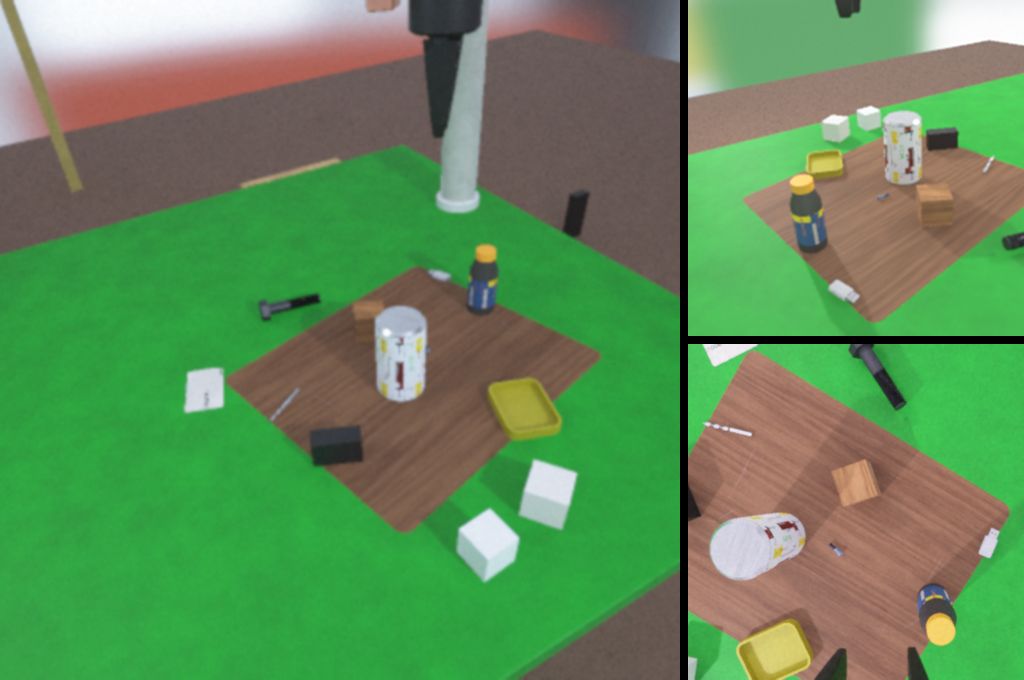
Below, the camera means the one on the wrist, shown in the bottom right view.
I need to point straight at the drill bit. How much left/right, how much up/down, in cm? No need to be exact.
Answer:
22 cm to the left / 17 cm up
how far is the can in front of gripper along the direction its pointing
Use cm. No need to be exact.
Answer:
19 cm
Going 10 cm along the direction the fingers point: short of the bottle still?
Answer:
yes
